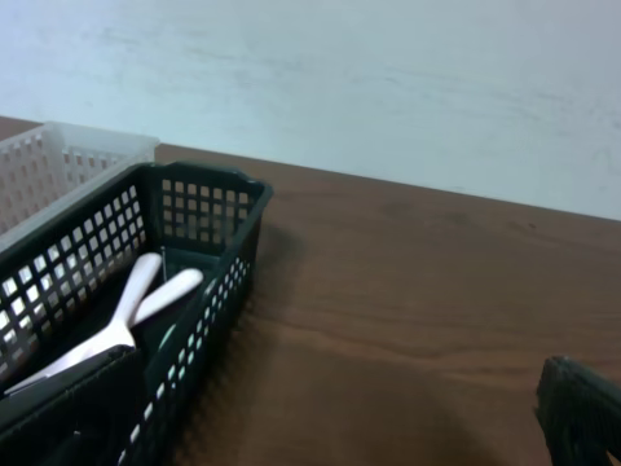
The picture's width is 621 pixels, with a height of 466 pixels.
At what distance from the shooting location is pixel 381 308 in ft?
1.22

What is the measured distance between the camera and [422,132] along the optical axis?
1.837 ft

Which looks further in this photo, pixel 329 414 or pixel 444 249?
pixel 444 249

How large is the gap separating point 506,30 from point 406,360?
400 millimetres

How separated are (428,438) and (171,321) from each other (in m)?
0.21

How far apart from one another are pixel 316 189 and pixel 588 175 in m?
0.37

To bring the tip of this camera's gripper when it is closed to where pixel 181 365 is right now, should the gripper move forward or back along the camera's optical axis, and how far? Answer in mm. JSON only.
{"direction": "forward", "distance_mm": 150}

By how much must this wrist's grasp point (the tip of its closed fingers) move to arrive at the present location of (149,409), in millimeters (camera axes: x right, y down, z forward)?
(-85, 52, 116)

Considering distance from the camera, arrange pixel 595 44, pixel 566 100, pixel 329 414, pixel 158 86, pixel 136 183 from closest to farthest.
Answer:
pixel 329 414
pixel 136 183
pixel 595 44
pixel 566 100
pixel 158 86

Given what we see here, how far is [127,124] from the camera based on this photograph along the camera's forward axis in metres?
0.65

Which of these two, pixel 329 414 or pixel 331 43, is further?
pixel 331 43

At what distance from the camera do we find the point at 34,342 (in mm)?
283

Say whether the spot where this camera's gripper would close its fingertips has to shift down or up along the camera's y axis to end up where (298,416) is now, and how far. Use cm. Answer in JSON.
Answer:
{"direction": "down", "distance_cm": 8.6}

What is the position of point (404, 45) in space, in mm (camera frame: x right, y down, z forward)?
(116, -230, 506)

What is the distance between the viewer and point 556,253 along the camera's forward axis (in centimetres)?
48.1

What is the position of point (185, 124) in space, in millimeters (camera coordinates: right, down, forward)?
(-182, -159, 627)

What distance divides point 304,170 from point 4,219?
0.36 metres

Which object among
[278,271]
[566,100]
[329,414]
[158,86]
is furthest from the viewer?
[158,86]

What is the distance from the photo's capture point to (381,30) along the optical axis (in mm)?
502

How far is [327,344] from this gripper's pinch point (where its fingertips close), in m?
0.24

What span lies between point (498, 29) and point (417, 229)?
0.25 meters

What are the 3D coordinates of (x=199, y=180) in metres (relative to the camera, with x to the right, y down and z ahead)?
(-0.097, -0.047, 0.379)

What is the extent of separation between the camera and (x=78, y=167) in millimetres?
440

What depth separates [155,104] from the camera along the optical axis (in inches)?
24.35

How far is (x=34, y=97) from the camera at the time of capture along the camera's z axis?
0.66 meters

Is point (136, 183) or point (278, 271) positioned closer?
point (136, 183)

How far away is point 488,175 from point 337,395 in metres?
0.41
